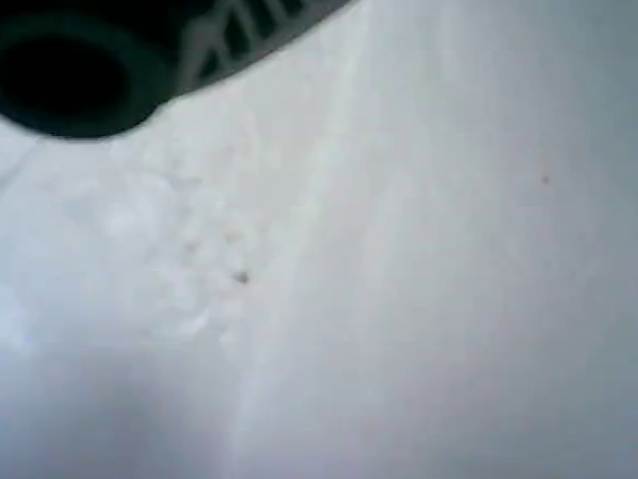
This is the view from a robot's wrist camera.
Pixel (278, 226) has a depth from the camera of 19 cm.
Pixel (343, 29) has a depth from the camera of 16 cm.
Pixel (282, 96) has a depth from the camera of 17 cm.
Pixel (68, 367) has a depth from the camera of 22 cm.
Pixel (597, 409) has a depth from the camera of 22 cm.
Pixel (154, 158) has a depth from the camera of 18 cm.
